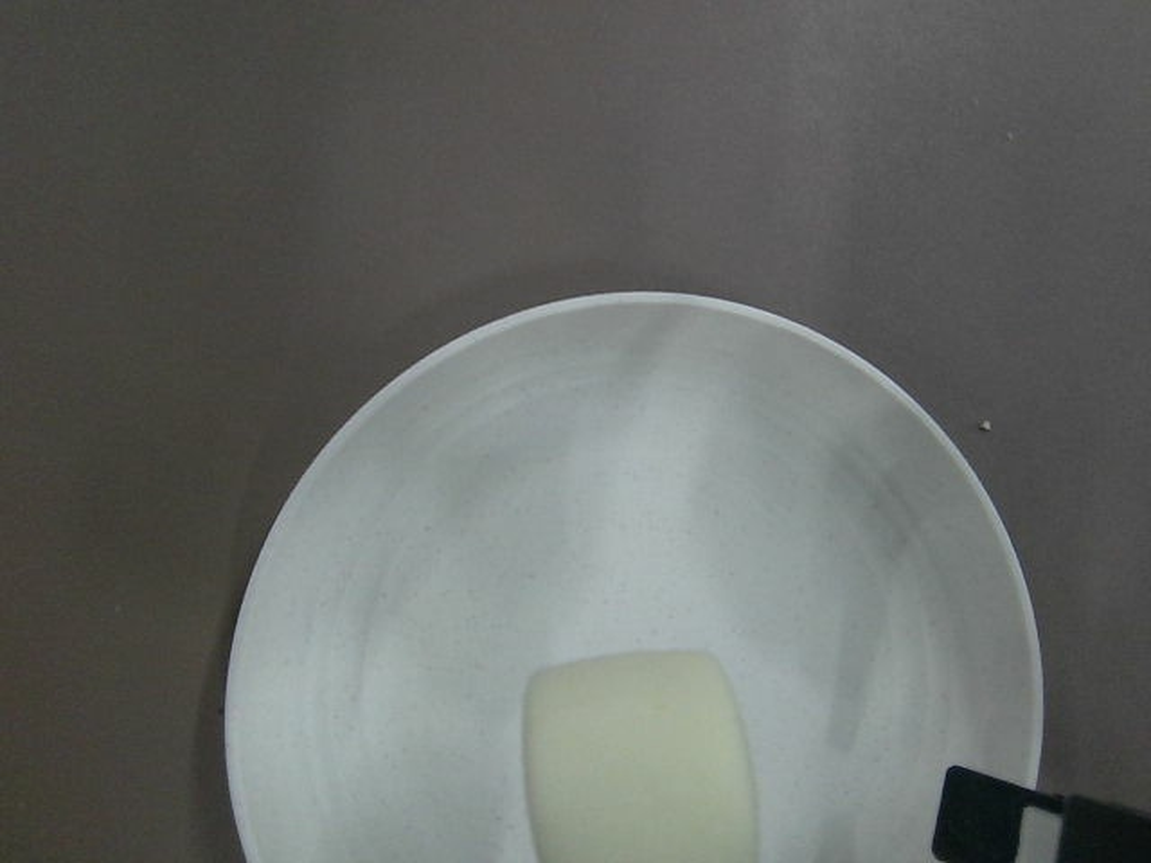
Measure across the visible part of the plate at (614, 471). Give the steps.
Real size ≈ 19.9 cm
Edges: (252, 578), (1022, 578)
Size in pixels = 1022 - 252 = 770 px
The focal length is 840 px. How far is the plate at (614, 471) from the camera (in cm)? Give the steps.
Distance = focal length * real size / size in pixels = 840 * 19.9 / 770 = 21.7 cm
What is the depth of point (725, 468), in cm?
23.7
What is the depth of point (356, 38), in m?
0.239
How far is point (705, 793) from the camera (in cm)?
16.3
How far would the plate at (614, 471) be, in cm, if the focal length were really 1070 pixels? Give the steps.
Distance = focal length * real size / size in pixels = 1070 * 19.9 / 770 = 27.7 cm
